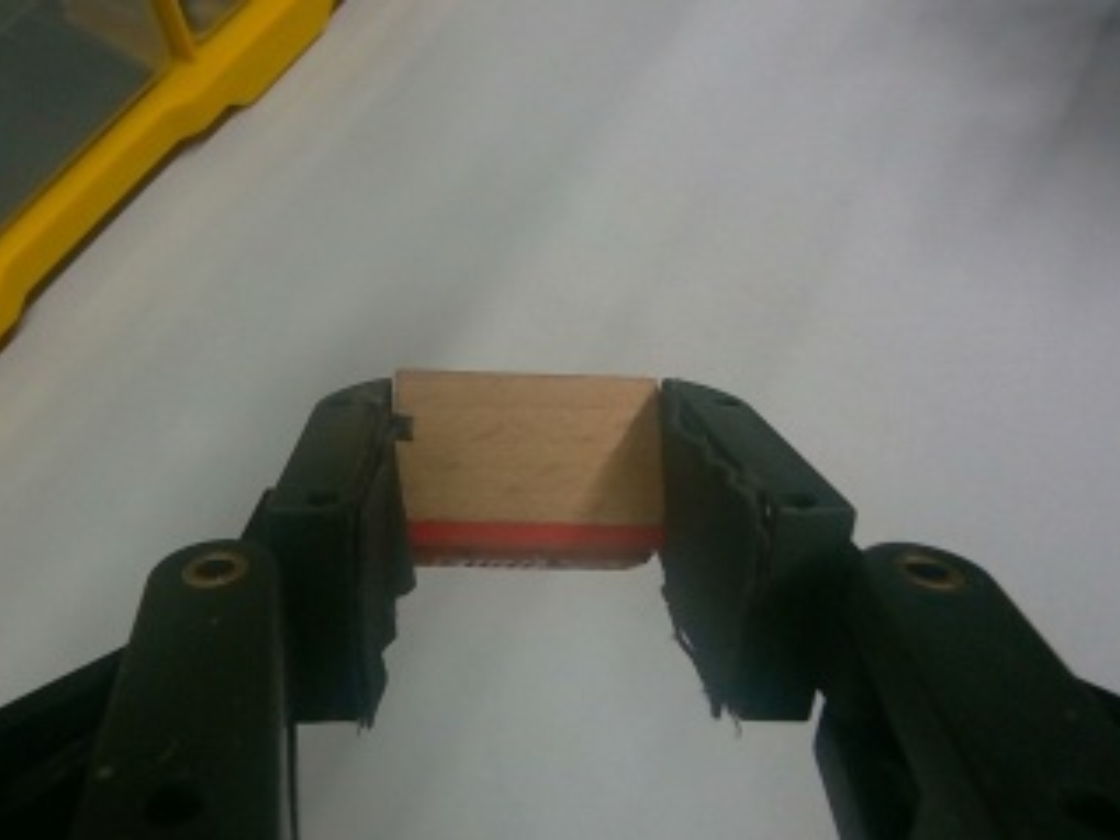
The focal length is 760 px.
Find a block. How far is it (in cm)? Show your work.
Position in the image: (526, 460)
Edges: (528, 376), (528, 565)
Apparent size = 565 - 376 = 189 px
Physical size ≈ 2.7 cm
Distance from the camera = focal length × physical size / apparent size = 760 × 2.7 / 189 = 10.9 cm
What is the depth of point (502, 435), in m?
0.104
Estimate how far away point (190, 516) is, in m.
0.222
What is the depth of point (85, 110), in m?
0.238
